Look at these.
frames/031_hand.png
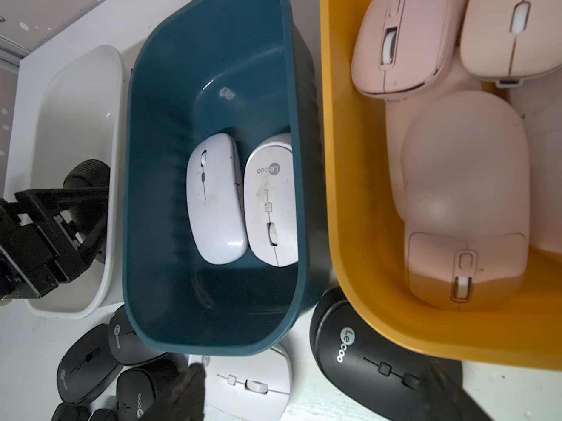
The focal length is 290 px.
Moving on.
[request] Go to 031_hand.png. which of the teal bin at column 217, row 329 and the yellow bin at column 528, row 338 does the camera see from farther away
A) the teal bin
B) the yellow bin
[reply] A
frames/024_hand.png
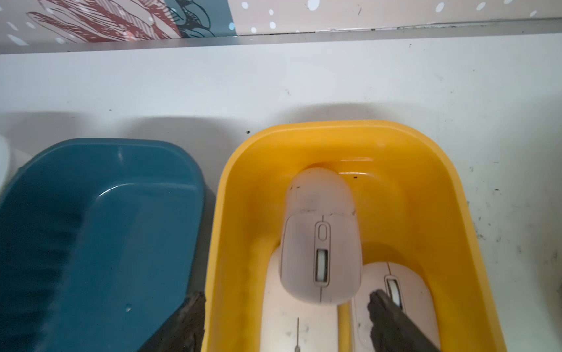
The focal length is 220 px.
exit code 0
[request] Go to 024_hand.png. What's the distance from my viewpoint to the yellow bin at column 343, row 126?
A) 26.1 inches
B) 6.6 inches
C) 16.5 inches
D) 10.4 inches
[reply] B
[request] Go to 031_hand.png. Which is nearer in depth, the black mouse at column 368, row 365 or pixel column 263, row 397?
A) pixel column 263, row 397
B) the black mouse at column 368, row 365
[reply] B
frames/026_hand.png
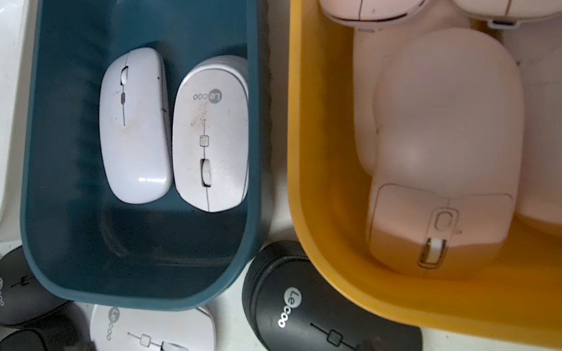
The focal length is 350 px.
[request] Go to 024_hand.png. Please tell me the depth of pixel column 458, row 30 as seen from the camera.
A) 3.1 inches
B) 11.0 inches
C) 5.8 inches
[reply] B
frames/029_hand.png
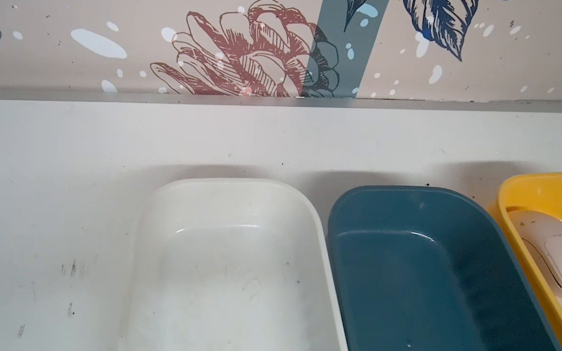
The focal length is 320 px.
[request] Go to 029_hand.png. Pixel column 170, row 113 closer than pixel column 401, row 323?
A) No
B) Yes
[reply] A
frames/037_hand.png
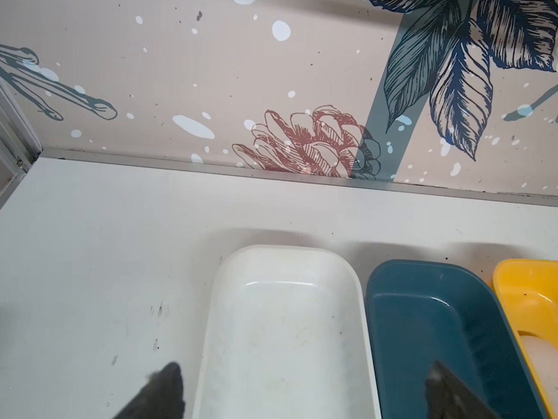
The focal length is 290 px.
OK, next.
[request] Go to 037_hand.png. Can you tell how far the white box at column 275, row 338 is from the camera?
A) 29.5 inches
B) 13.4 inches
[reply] B
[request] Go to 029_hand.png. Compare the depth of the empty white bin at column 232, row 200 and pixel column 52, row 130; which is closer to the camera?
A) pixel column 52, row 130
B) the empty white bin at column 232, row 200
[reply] B
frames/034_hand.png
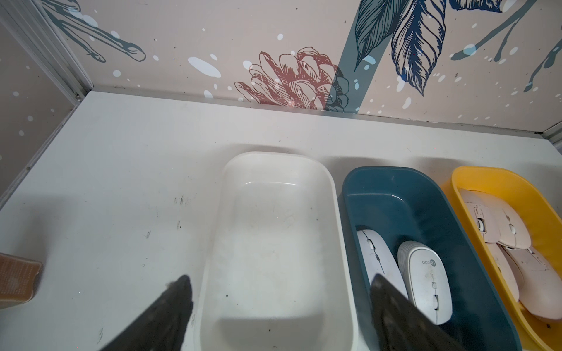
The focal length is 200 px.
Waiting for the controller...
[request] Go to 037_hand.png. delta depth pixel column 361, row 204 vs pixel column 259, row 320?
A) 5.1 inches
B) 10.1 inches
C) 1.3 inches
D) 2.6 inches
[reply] A
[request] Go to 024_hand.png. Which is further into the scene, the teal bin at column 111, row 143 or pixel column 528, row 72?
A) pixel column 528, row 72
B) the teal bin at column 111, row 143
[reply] A
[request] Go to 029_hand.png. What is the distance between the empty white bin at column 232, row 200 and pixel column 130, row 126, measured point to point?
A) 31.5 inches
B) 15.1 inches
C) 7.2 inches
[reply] C
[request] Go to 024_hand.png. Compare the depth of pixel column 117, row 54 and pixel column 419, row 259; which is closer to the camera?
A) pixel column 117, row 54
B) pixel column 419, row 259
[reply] B
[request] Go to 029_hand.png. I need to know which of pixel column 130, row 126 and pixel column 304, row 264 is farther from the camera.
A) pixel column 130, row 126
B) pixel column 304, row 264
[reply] A
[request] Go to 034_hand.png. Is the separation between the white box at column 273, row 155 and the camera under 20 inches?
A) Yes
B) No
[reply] A
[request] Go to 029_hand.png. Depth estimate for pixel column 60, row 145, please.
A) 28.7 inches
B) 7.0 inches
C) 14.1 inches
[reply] C
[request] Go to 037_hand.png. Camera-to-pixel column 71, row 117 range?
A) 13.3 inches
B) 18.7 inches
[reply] B
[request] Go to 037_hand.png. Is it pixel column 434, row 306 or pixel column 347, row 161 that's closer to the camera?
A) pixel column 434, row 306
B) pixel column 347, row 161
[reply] A
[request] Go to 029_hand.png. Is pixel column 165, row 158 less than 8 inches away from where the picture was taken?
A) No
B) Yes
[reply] A
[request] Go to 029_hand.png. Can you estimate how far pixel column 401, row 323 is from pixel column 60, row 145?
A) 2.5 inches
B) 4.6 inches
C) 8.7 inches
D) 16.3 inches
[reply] D
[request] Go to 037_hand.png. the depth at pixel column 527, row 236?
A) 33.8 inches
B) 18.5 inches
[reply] B
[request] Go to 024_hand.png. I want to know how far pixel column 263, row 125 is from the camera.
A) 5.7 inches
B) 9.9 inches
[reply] B
